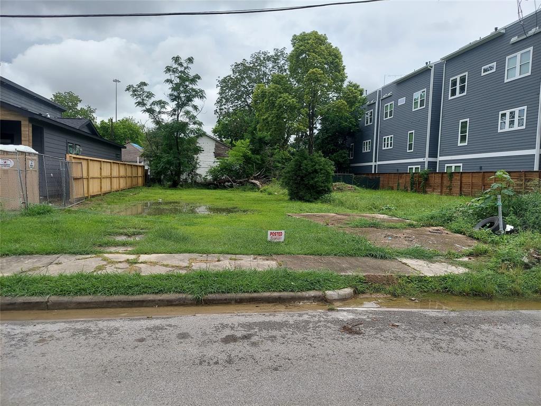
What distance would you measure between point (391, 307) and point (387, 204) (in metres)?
11.9

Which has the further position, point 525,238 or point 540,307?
point 525,238

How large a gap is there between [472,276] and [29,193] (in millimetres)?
11696

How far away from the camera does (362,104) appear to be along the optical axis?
37.1m

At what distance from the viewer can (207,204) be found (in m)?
16.9

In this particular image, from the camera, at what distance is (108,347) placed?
11.6 ft

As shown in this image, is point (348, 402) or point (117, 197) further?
point (117, 197)

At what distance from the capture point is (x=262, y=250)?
712 cm

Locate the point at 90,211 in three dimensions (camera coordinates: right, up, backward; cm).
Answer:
(-572, -28, -1123)

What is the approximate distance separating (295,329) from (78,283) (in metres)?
3.06

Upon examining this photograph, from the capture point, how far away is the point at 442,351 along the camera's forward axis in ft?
12.0

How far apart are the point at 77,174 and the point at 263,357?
1389cm

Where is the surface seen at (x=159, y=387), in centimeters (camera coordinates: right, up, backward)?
(-90, -149, -285)

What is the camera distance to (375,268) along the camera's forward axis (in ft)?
20.9

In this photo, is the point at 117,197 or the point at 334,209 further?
the point at 117,197

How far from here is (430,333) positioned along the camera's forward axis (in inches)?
162

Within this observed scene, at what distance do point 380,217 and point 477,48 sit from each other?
59.1ft

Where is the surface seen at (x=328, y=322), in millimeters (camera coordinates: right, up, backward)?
(715, -1465, -4320)

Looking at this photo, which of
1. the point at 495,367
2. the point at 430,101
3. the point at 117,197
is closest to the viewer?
the point at 495,367

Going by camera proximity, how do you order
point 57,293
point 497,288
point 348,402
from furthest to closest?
point 497,288 → point 57,293 → point 348,402

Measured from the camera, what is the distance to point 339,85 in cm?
2333

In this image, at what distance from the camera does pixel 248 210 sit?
14.1 m

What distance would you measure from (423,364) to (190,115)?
98.1ft
